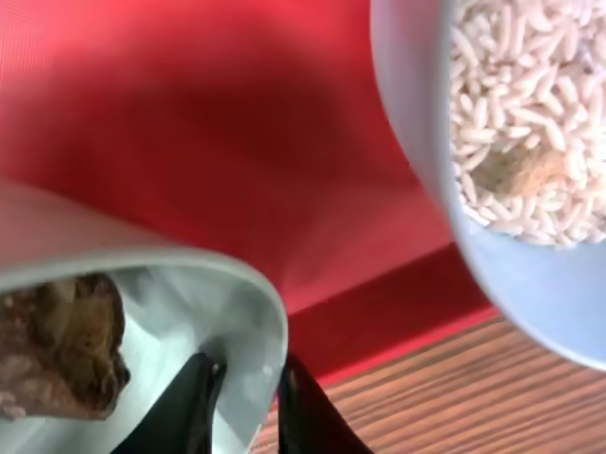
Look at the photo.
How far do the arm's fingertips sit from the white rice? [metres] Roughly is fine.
Approximately 0.09m.

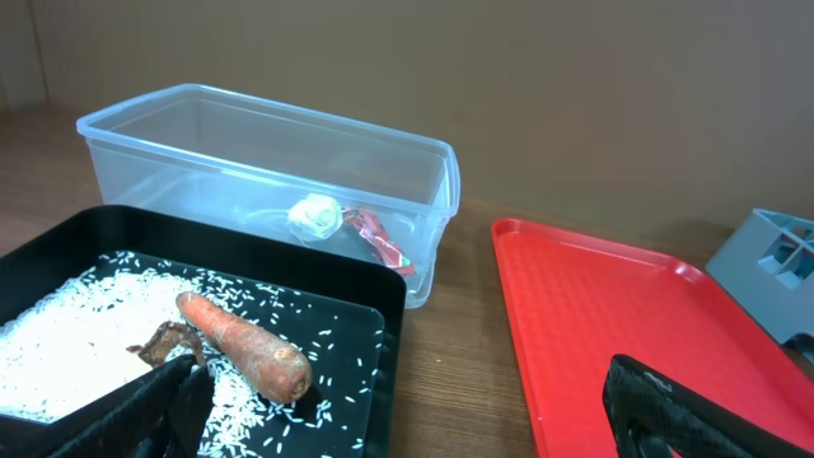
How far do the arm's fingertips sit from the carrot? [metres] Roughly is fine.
Approximately 0.19m.

